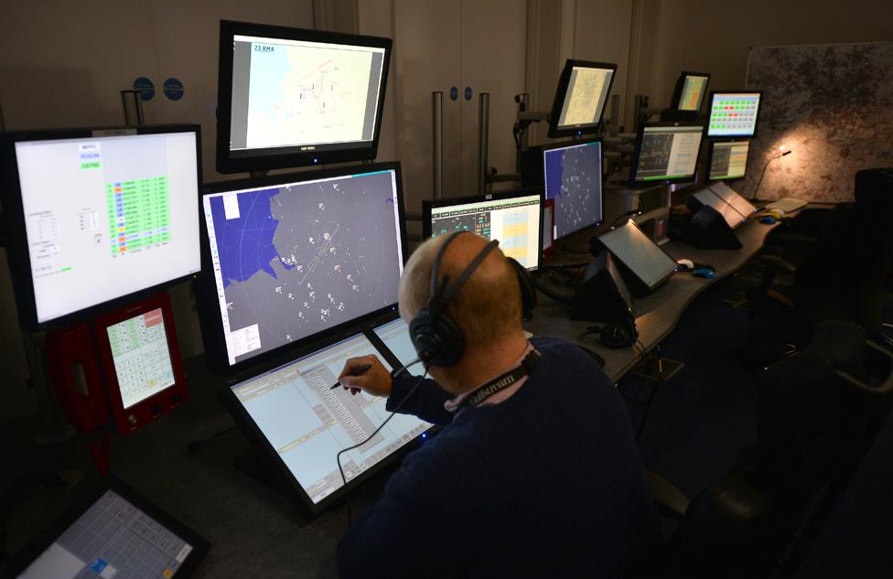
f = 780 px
* **the headset @ <443, 328> width estimate:** 191 mm
* **width of the computer monitor @ <298, 258> in scene:** 468 mm
* **farther target (the navy blue sweater, the cable @ <373, 435>):** the cable
* **the computer monitor @ <298, 258>-the headset @ <443, 328> closer to camera:** the headset
